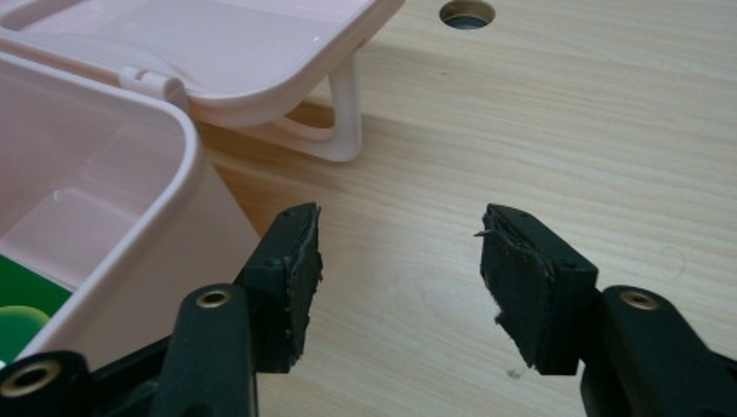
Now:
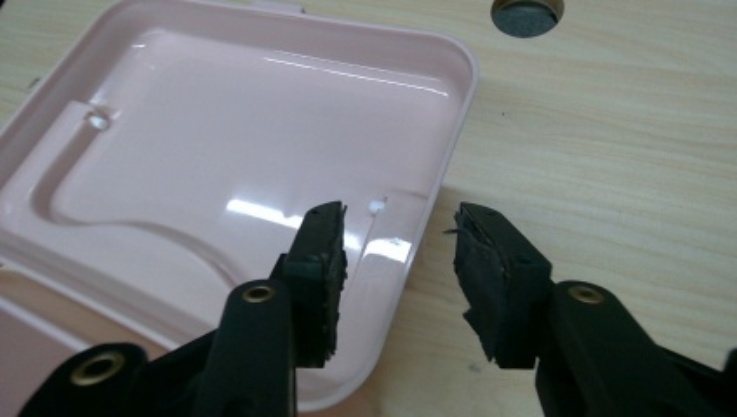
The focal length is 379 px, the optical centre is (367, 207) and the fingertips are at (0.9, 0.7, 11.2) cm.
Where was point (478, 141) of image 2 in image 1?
[420, 90]
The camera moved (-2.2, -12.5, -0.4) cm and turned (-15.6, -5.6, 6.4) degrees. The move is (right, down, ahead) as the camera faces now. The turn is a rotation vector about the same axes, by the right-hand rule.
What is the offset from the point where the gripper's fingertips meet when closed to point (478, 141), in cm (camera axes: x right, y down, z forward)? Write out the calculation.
Same point in image 1: (420, 90)
Lens distortion: small
Without the rotation = (420, 90) rotated by (15.6, 5.6, -6.4) degrees = (447, -49)
Disparity in y = -49 - 141 = -190 px
Pixels from centre = -49 - 207 = -256 px
Depth = (focal length × move down - pixels from centre × move ahead) / disparity = (379 × (-12.5) - (-256) × (-0.4)) / (-190) = (-4737.5 - 102.4) / (-190) = -4839.9 / (-190) = 25.5 cm
Right of the camera = (x - centre x) × depth / focal length = (478 - 367) × 25.5 / 379 = 7.5 cm
Down from the camera = (y - centre y) × depth / focal length = (141 - 207) × 25.5 / 379 = -4.4 cm
Offset = (right, down, depth) - fingertips = (7.5, -4.4, 25.5) - (0.9, 0.7, 11.2) = (6.6, -5.1, 14.3) cm
If I closed now, would that point be between the fingertips? no
